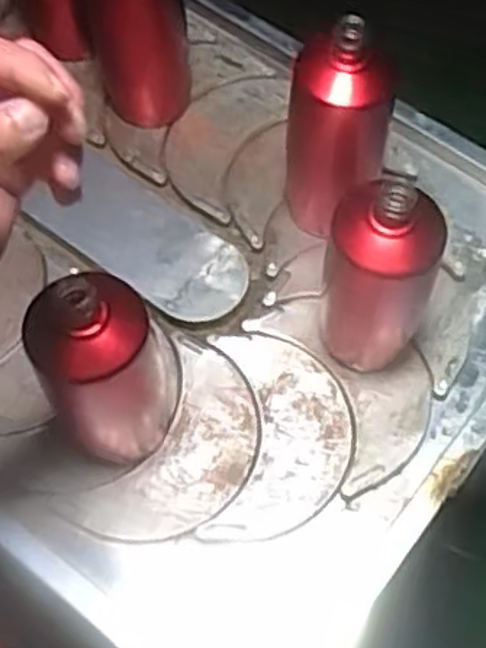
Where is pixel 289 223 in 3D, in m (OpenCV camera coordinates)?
(0.042, -0.090, 0.794)

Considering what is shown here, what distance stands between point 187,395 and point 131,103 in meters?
0.29

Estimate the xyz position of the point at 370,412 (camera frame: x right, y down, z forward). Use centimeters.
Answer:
(10.5, 7.3, 71.8)

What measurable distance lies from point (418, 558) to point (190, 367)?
0.70 m

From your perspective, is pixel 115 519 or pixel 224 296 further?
pixel 224 296

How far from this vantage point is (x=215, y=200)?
0.81 meters

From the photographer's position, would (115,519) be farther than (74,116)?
Yes

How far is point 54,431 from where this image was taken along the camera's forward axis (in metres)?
0.71

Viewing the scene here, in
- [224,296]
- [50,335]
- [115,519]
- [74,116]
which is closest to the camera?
[74,116]

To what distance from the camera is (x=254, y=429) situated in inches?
27.92

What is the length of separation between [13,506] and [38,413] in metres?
0.08

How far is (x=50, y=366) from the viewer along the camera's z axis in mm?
556

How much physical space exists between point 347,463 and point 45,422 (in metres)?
0.24

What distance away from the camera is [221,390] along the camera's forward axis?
72.3 centimetres

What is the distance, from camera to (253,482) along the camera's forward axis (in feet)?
2.26

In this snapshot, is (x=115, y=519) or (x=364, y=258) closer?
(x=364, y=258)

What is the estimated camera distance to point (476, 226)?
809 millimetres

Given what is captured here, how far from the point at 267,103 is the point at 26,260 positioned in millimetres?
273

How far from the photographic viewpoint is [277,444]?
704 millimetres

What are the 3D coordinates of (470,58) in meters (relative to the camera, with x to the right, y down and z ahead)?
(0.545, -0.635, 2.081)

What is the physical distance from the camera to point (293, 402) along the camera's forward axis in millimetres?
718

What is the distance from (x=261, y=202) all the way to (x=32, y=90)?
47.1 cm

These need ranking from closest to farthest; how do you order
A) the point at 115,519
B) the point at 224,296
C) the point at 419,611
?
the point at 115,519, the point at 224,296, the point at 419,611
